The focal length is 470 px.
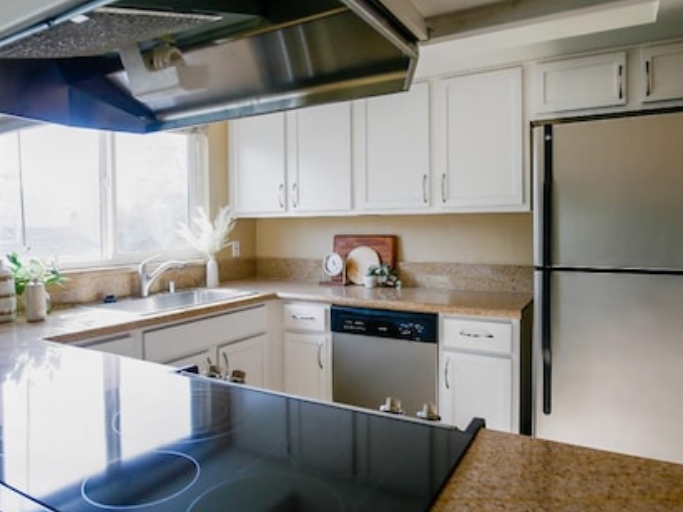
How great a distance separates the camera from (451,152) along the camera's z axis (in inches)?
101

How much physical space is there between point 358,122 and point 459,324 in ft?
4.35

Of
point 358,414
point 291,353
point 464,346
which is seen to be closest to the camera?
point 358,414

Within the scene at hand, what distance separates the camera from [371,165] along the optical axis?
2.80 meters

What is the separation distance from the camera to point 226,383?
1201mm

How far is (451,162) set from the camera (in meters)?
2.58

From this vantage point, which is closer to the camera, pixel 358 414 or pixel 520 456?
pixel 520 456

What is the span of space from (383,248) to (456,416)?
1164 millimetres

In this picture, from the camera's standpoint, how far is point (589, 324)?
2.02 meters

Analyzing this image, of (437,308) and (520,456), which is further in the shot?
(437,308)

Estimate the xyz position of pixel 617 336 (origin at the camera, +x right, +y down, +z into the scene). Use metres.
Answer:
(1.10, 0.32, 1.98)

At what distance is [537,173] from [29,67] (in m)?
1.88

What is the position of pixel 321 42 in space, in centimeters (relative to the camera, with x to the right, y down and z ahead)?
(-4, -40, 87)

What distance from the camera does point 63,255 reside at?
2384 millimetres

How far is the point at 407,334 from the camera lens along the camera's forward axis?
7.84 ft

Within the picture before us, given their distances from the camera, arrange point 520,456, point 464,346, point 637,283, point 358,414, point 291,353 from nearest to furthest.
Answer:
point 520,456
point 358,414
point 637,283
point 464,346
point 291,353

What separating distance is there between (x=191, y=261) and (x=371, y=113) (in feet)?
4.64

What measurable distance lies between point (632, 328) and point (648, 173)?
2.00 feet

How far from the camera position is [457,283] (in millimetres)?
2923

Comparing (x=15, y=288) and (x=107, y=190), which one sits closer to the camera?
(x=15, y=288)

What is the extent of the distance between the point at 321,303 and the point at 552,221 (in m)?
1.24

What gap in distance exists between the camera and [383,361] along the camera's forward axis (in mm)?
2462

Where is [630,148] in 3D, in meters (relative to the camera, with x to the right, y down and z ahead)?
(1.14, -0.43, 1.92)
